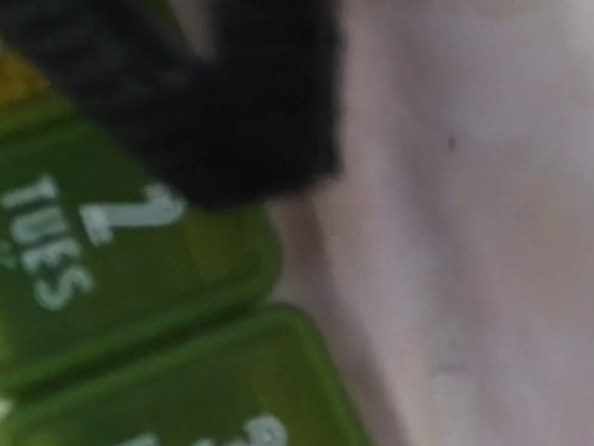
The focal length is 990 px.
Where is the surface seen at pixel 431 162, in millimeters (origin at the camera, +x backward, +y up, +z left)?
(-157, 10, -21)

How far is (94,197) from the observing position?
0.375 ft

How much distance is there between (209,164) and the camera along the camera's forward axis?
0.094m

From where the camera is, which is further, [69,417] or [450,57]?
[450,57]

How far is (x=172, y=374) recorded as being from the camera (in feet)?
0.361

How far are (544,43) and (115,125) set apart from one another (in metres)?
0.102

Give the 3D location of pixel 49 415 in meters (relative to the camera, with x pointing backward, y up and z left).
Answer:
(-0.105, -0.021, 0.027)

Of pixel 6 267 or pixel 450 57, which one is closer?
pixel 6 267

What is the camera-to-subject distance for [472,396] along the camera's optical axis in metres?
0.145

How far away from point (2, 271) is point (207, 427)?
2.9cm

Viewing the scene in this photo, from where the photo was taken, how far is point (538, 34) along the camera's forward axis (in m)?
0.172

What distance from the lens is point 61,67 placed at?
0.290 ft

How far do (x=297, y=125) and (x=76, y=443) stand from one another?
0.141ft

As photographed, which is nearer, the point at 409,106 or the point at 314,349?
the point at 314,349

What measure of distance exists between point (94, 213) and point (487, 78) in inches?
3.12

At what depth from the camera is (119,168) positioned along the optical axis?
116 millimetres

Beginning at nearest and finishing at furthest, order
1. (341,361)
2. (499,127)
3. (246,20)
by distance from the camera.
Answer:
(246,20) < (341,361) < (499,127)

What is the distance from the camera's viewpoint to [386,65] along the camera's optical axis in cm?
16.1

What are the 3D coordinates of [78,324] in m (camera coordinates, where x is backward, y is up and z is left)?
(-0.109, -0.011, 0.024)

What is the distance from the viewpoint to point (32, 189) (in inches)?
4.44

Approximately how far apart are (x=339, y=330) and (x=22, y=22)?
73 mm

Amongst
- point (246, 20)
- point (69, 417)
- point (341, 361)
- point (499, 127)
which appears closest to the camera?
point (246, 20)

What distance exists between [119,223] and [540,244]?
7.4 centimetres
